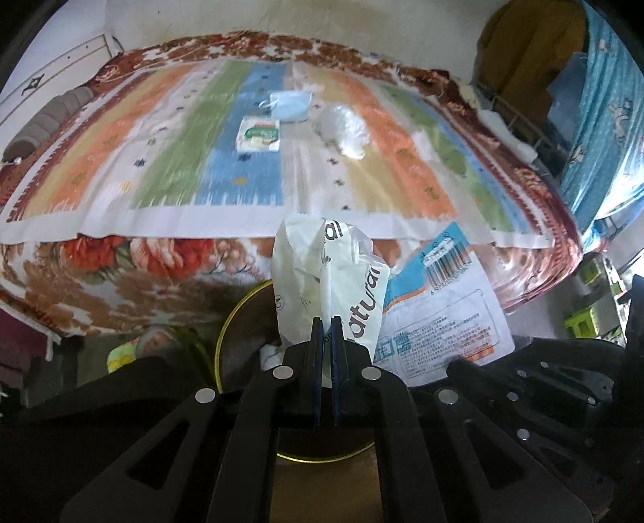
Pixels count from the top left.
Tell me the distance from the camera to the floral blanket at 120,264. I need it in metres.
0.239
Which has the lower depth value, the striped cloth at 168,160 or the blue face mask at 291,105?
striped cloth
Can you tell how far the surface at 239,69 is from the camera? I need it in metres.
0.583
Give the depth of the small green-and-white box at 259,134 relative to the camera. I need it in metres.
0.345
